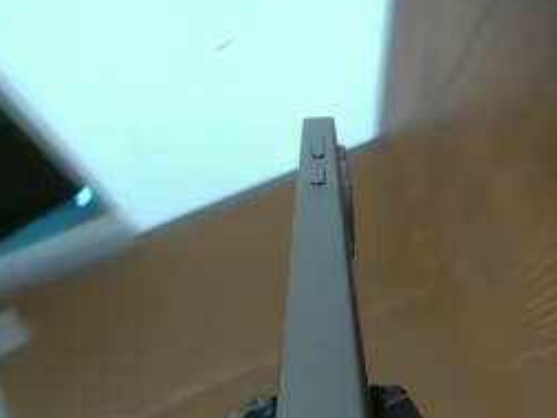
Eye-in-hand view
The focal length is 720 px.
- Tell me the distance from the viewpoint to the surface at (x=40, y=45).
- 22.8 inches
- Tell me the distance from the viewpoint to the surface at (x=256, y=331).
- 36.4 inches
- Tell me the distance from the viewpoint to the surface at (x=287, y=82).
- 30.0 inches
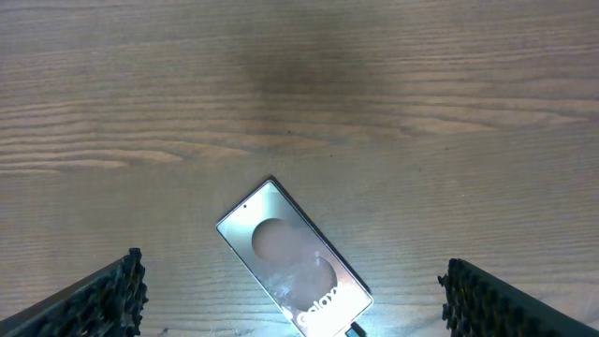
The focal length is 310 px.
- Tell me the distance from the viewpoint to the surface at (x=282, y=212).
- 12.3 inches
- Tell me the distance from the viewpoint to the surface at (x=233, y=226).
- 12.3 inches
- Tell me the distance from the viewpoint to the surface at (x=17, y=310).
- 12.2 inches
